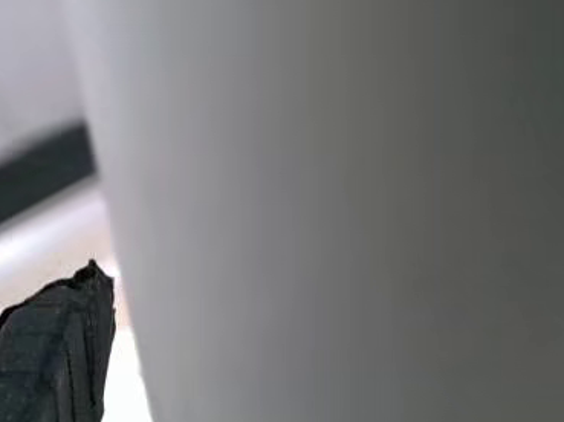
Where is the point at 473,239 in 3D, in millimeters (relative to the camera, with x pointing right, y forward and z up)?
(13, 44, -2)

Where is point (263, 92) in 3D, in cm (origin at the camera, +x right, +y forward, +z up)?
(-0.1, 4.2, 0.8)

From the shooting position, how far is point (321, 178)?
43mm

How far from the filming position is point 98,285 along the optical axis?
0.09m

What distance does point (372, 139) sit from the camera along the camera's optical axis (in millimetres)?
42

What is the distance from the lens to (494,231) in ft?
0.14

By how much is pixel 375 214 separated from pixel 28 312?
0.06 meters

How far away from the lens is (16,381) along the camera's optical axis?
0.216ft

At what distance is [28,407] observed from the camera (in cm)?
6.3

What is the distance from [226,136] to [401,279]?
1.6 centimetres

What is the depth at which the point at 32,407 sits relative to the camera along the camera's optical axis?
63 millimetres

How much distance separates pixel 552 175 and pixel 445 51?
11mm

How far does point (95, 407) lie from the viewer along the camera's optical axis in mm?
84

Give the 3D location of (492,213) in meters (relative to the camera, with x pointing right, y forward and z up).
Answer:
(0.014, 0.043, 0.000)

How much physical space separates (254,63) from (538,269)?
0.02 m

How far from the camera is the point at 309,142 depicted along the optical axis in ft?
0.14
